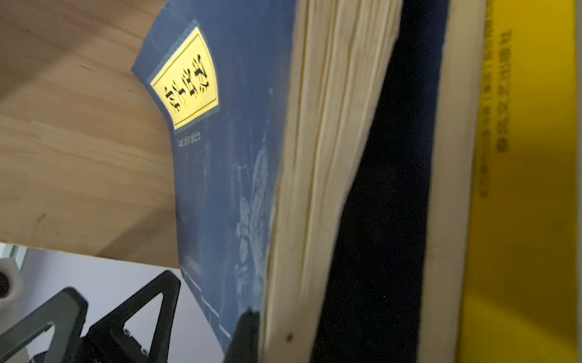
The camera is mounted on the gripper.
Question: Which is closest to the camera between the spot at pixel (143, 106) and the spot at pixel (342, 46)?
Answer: the spot at pixel (342, 46)

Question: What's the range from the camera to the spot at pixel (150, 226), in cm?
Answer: about 23.5 cm

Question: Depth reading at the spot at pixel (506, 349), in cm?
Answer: about 8.1 cm

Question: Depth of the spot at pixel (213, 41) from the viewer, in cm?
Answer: about 11.7 cm

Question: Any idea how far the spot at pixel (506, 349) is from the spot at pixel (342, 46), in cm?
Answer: about 6.4 cm

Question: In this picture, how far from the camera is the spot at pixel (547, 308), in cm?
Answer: about 7.5 cm

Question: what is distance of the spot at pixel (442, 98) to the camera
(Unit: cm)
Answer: about 8.6 cm

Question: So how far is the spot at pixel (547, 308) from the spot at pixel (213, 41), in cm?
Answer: about 10.5 cm

